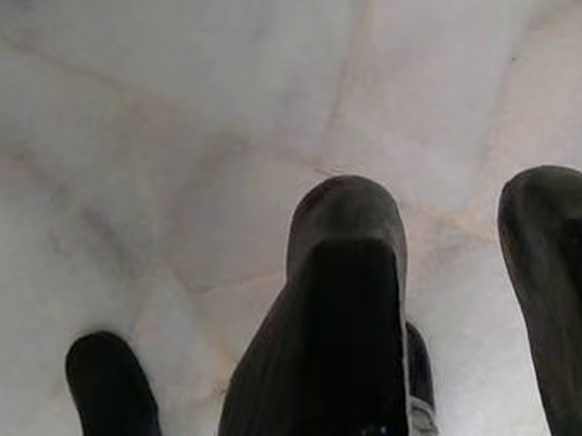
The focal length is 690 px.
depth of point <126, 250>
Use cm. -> 69.8cm or so.
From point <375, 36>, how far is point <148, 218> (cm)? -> Straight line: 28.4cm.
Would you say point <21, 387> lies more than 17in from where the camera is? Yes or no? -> Yes
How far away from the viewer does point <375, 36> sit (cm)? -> The depth is 65.1cm.
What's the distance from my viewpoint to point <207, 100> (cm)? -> Close to 68.4cm.
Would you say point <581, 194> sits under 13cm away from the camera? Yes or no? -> Yes
